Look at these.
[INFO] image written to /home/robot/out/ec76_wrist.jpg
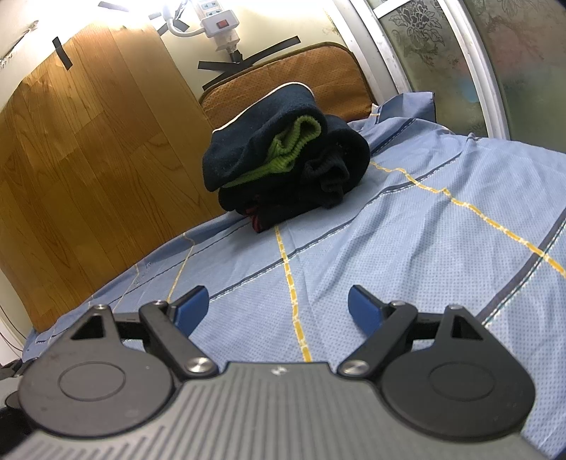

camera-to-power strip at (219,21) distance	35 cm
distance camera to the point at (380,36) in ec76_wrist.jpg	41 cm
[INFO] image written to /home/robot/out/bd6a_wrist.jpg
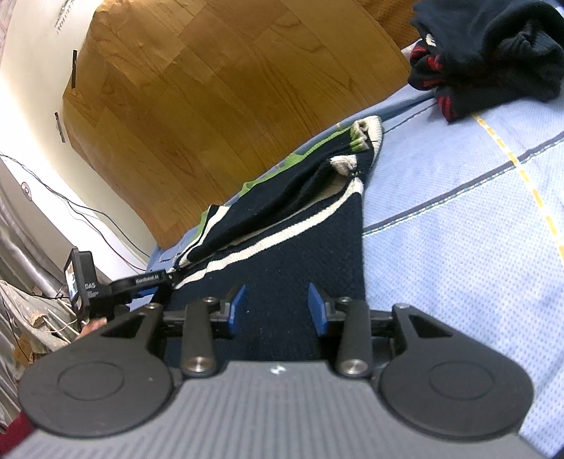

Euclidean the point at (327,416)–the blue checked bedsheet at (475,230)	13 cm
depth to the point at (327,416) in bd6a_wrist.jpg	4 cm
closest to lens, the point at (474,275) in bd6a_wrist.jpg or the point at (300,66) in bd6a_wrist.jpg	the point at (474,275) in bd6a_wrist.jpg
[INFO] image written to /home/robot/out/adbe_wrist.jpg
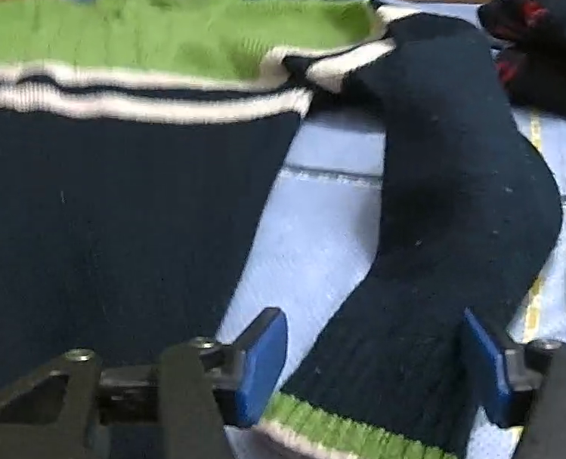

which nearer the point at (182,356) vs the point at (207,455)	the point at (207,455)
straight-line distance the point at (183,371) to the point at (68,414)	2 cm
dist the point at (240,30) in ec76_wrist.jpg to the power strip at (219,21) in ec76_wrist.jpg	5 cm
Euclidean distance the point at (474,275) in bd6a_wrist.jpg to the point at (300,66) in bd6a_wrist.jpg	39 cm
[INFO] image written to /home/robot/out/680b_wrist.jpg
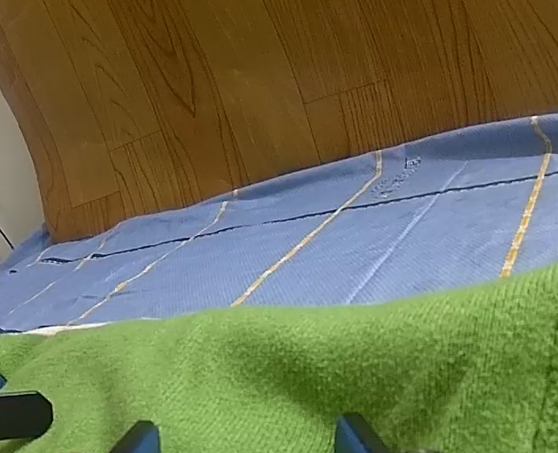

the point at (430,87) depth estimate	44 cm
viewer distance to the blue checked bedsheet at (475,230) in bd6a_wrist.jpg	12 cm
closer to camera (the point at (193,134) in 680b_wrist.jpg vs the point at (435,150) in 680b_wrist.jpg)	the point at (435,150) in 680b_wrist.jpg
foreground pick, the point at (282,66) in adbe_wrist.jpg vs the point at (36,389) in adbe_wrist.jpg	the point at (36,389) in adbe_wrist.jpg
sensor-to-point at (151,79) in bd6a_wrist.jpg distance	43 cm
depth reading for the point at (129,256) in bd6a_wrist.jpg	77 cm
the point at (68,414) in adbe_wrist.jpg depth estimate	8 cm
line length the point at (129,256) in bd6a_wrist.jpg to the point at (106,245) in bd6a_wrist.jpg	10 cm
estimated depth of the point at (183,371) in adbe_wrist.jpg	9 cm
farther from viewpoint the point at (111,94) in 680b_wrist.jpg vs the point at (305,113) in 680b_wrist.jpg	the point at (111,94) in 680b_wrist.jpg
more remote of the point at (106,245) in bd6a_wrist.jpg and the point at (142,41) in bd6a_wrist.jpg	the point at (106,245) in bd6a_wrist.jpg
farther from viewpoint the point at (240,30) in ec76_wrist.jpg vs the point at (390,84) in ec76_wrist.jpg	the point at (390,84) in ec76_wrist.jpg
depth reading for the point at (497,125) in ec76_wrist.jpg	33 cm
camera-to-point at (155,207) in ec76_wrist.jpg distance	42 cm
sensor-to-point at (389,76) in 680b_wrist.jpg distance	46 cm
